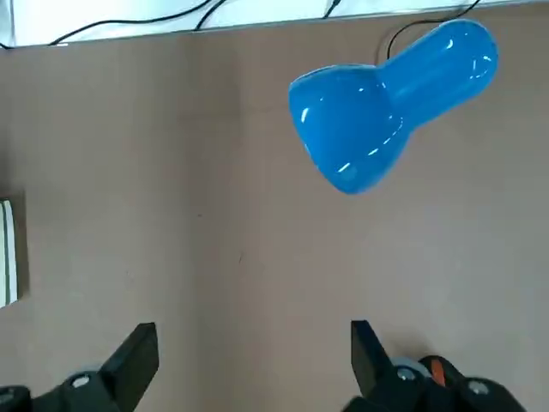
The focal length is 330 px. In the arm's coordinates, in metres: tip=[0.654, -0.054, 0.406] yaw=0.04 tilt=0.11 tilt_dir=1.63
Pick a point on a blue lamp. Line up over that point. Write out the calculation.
Blue lamp: pixel (386, 103)
Going straight down, the gripper lands at: (272, 238)
Error right in the image ≈ 0.087 m
Error up in the image ≈ 0.126 m
Image right, in the arm's axes = (cos(yaw), sin(yaw)) = (cos(0.04), sin(0.04)) = (0.999, 0.040)
Image up, in the arm's axes = (-sin(yaw), cos(yaw)) = (-0.040, 0.999)
Move = error right · image right + error up · image up = 0.087 · (0.999, 0.040) + 0.126 · (-0.040, 0.999) = (0.082, 0.129) m
Goal = tip + move = (0.654, -0.054) + (0.082, 0.129) = (0.736, 0.075) m
Distance to move = √(0.082² + 0.129²) = 0.153 m
Lined up before moving (within 0.02 m)? 0.153 ≥ 0.02, so no
